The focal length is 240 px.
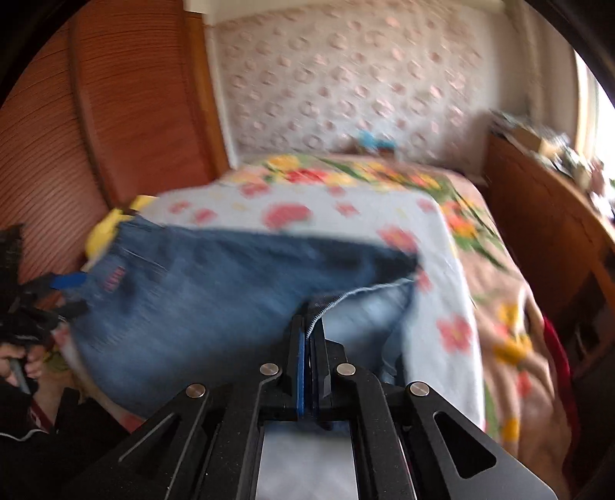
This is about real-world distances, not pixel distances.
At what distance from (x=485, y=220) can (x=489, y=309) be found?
0.54 metres

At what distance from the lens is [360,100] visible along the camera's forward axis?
5.017 ft

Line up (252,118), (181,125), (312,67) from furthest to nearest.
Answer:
(252,118) > (312,67) > (181,125)

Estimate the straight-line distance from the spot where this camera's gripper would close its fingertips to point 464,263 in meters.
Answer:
0.73

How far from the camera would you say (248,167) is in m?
1.42

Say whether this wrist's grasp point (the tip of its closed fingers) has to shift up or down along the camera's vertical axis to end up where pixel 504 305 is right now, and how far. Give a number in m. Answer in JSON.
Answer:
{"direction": "down", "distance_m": 0.074}

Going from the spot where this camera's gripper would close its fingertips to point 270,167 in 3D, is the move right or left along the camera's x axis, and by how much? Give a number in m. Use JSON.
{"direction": "left", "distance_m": 0.203}

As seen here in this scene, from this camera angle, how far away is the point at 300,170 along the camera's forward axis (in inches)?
51.93

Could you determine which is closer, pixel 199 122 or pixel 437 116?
pixel 199 122

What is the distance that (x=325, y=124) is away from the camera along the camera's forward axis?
1.75 m

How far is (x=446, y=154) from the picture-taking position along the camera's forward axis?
155.0cm

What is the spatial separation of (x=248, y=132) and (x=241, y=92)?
0.41 metres

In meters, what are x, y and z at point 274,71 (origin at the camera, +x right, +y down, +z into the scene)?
(-0.238, -1.617, 1.500)

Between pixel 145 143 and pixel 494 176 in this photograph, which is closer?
pixel 145 143

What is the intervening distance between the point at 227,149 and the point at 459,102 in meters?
2.13

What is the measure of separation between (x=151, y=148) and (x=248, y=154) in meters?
1.38

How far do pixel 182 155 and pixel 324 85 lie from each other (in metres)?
1.26

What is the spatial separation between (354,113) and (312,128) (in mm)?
385

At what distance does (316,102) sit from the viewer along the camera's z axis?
5.337 ft

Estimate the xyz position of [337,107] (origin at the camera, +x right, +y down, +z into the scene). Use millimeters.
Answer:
(275, -1279, 1625)

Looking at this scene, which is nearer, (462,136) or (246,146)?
(462,136)

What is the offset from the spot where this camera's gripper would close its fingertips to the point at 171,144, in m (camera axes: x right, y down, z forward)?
(-0.677, -0.658, 0.853)

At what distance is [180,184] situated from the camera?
1.11 metres

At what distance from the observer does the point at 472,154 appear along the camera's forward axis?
4.765 ft

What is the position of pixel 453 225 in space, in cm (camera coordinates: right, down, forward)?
(58.8, -15.8, 79.9)

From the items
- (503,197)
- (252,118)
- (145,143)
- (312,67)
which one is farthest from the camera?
(252,118)

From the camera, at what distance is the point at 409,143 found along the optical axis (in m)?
1.62
